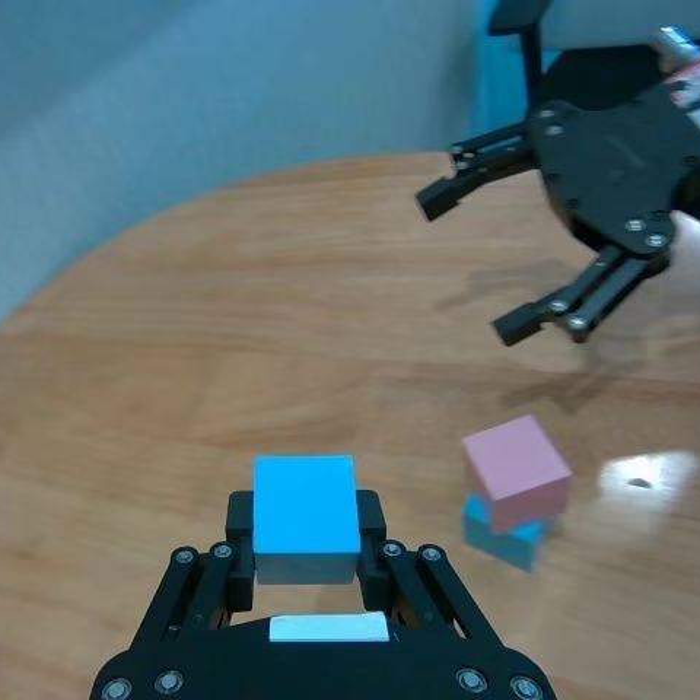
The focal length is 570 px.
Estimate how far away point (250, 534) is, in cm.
15.4
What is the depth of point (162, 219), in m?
0.542
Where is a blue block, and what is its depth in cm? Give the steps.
Position in the image: (308, 538)
Opposite edges: (306, 457), (306, 584)
Apparent span = 584 - 457 = 127 px
True span ≈ 3.5 cm
Distance from the camera = focal length × true span / apparent span = 570 × 3.5 / 127 = 15.7 cm
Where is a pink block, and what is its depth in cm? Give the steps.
Position in the image: (518, 473)
Opposite edges: (502, 425), (536, 519)
Apparent span = √((536 - 502)² + (519 - 425)²) = 100 px
True span ≈ 3.8 cm
Distance from the camera = focal length × true span / apparent span = 570 × 3.8 / 100 = 21.7 cm
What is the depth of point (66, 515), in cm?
34.3
